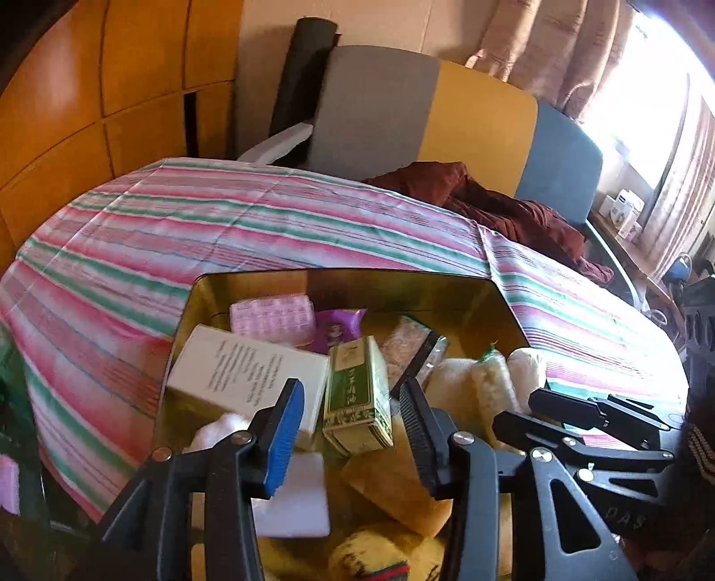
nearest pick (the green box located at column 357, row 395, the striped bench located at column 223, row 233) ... The green box.
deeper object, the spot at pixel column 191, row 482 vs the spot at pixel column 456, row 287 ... The spot at pixel column 456, row 287.
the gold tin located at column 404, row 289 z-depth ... 24.8 cm.
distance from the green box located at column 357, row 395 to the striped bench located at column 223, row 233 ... 28.3 cm.
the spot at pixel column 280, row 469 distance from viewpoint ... 7.6 cm.
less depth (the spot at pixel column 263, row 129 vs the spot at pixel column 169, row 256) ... The spot at pixel column 169, row 256.
